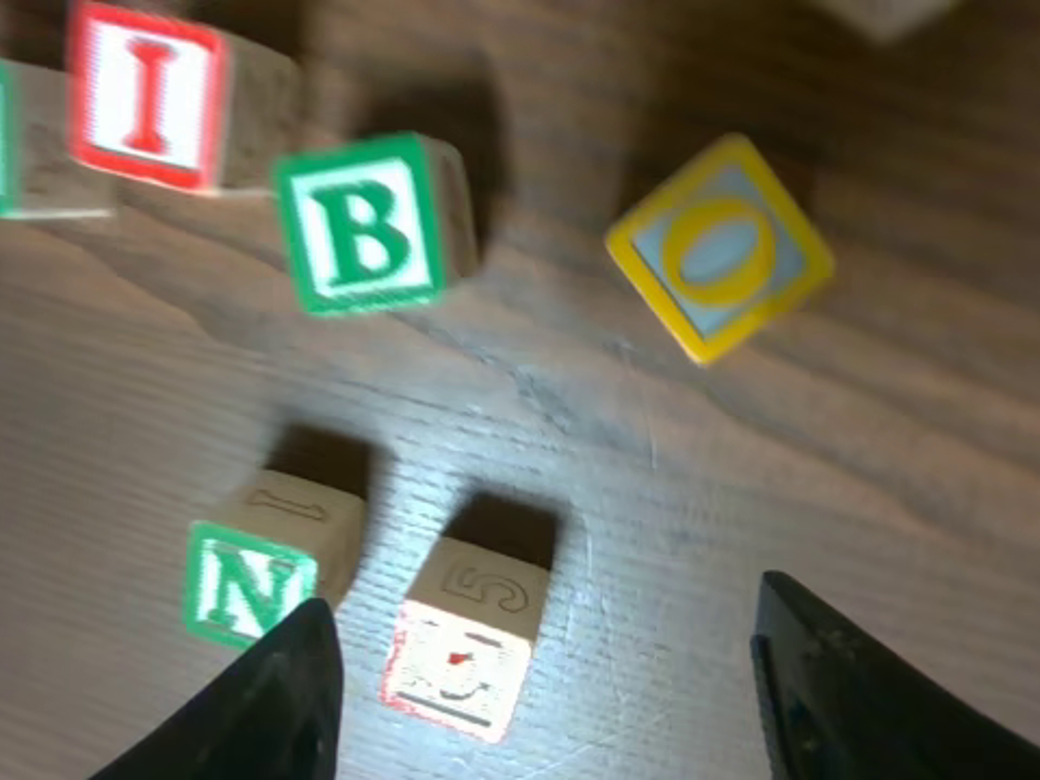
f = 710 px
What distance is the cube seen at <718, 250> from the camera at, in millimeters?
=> The depth is 123 mm.
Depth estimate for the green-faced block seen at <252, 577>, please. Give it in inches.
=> The camera is 6.1 in from the green-faced block seen at <252, 577>.
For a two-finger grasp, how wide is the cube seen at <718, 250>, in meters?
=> It measures about 0.029 m.
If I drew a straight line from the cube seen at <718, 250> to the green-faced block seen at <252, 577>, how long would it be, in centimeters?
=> The distance is about 11.9 cm.
